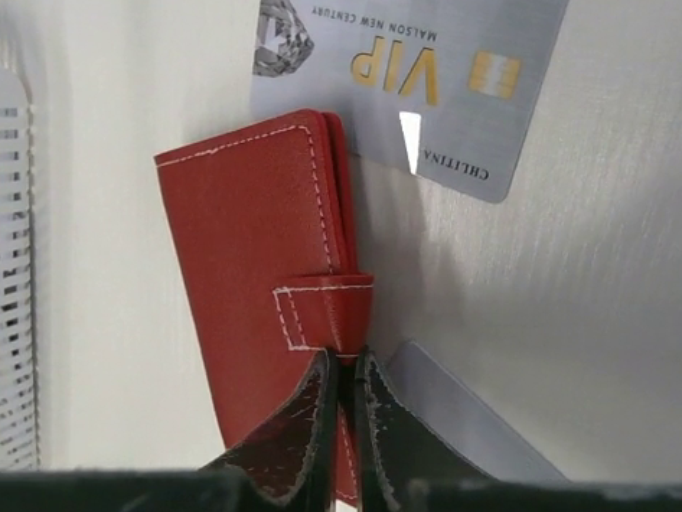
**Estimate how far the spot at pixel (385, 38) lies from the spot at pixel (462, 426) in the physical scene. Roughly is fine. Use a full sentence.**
The segment joining the spot at pixel (462, 426) and the spot at pixel (385, 38) has a length of 10 centimetres.

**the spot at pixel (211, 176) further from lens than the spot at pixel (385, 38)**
yes

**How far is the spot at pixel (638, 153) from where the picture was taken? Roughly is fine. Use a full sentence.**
The picture puts the spot at pixel (638, 153) at a depth of 11 centimetres.

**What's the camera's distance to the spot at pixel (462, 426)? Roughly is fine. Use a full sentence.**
The scene depth at the spot at pixel (462, 426) is 15 centimetres.

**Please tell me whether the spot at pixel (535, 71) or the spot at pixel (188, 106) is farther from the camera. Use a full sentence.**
Of the pair the spot at pixel (535, 71) and the spot at pixel (188, 106), the one farther out is the spot at pixel (188, 106).

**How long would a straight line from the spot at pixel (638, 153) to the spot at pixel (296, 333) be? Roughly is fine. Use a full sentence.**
Measured point to point, the spot at pixel (638, 153) and the spot at pixel (296, 333) are 9 centimetres apart.

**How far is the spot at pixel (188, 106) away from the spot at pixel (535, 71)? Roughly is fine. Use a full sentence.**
Between the spot at pixel (188, 106) and the spot at pixel (535, 71), the distance is 12 centimetres.

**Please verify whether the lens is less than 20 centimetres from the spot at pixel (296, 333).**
yes

